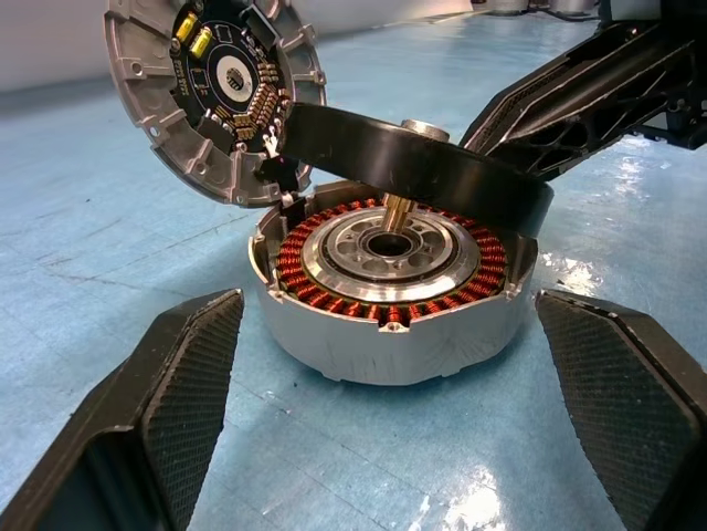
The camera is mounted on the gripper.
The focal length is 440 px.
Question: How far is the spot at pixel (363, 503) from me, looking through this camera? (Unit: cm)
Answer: 10.4

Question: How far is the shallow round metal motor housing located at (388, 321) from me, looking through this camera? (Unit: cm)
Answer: 12.1

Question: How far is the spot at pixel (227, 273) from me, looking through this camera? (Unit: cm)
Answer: 18.6

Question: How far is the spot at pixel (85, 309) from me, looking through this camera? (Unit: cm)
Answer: 16.8

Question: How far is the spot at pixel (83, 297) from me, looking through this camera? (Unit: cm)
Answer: 17.4

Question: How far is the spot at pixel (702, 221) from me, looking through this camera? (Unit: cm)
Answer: 20.9

